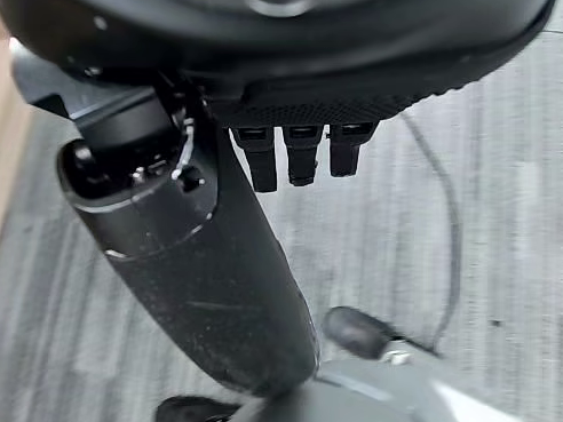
- pixel (x=439, y=213) vs pixel (x=196, y=213) nearer: pixel (x=196, y=213)
- more remote of pixel (x=509, y=318) and pixel (x=312, y=403): pixel (x=509, y=318)
- pixel (x=271, y=277) depth value: 9 centimetres
- measured distance pixel (x=196, y=213) to pixel (x=439, y=213): 58 centimetres
